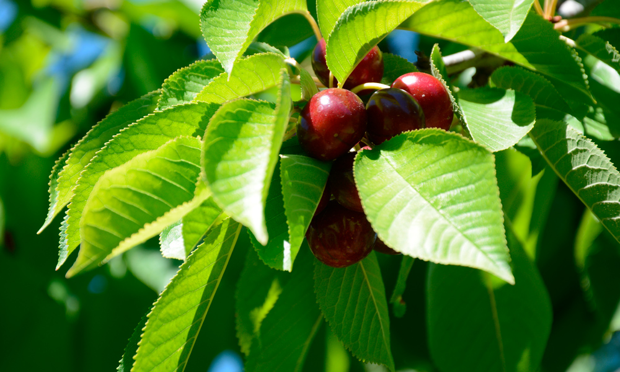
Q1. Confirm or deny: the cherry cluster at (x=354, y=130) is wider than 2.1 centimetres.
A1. yes

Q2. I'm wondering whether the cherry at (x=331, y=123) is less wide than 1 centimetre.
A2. no

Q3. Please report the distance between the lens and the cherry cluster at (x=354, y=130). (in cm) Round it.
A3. 21

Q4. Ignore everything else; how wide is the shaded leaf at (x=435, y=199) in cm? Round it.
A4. 4

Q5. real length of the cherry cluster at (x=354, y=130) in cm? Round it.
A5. 8

